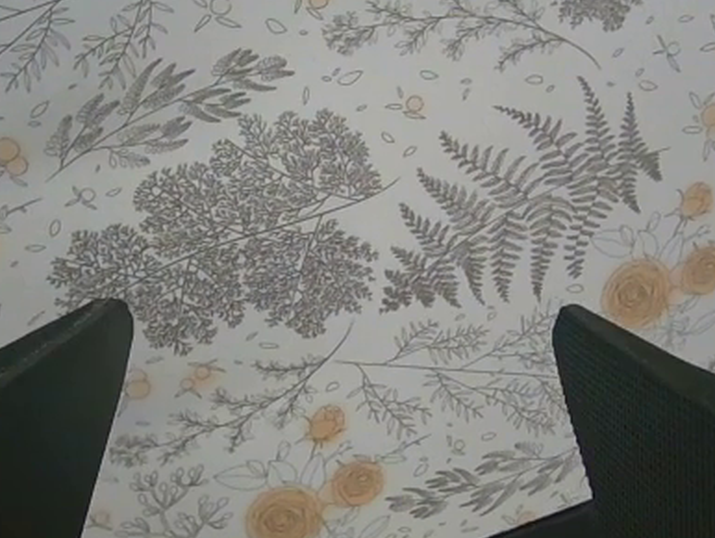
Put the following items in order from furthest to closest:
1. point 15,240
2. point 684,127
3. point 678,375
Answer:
point 684,127, point 15,240, point 678,375

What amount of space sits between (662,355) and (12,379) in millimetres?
95

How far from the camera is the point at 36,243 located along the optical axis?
0.306 metres

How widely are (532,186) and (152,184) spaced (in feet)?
0.582

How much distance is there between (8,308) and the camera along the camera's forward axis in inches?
12.29

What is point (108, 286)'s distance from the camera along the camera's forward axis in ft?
1.047

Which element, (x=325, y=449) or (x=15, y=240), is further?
(x=325, y=449)

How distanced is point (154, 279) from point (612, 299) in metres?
0.230

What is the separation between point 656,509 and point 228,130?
0.810ft

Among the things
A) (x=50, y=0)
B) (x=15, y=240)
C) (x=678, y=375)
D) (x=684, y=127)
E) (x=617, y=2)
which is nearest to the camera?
(x=678, y=375)

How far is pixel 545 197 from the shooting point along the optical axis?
0.354m

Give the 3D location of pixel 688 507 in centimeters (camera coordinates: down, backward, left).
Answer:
(3.0, -9.4, -4.2)

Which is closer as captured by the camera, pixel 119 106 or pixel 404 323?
pixel 119 106

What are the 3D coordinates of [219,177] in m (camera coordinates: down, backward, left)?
(-0.040, -0.315, 0.060)

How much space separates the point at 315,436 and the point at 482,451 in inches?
3.60

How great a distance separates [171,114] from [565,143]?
18.4 cm

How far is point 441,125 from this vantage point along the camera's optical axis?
0.331 meters

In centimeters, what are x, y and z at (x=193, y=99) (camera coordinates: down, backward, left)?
(-7.2, -30.3, 6.9)

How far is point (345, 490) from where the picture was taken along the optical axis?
380 mm

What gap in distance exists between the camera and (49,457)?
113 mm

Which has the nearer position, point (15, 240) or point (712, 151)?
point (15, 240)

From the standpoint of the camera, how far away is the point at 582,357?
13.3 centimetres

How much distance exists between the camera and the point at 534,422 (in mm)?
393
